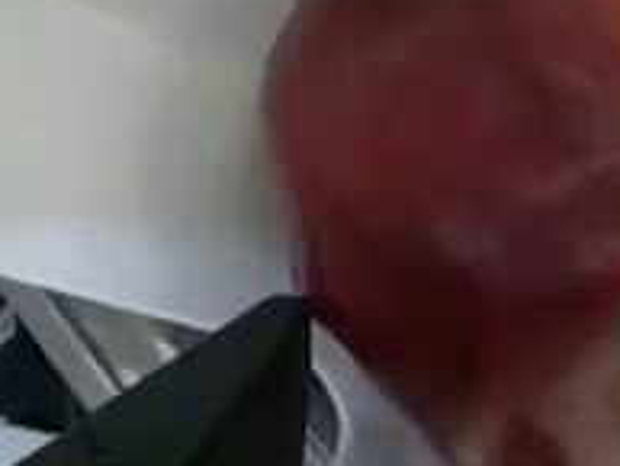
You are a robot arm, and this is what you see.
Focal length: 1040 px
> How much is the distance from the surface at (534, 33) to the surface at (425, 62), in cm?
1.2
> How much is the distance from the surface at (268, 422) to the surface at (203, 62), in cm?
9.0
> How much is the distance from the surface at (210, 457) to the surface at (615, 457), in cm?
5.4
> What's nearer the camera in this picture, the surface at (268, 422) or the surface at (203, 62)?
surface at (268, 422)
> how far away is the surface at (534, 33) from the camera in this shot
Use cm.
10.2
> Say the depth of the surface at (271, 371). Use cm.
9.0
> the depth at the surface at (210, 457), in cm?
7.4
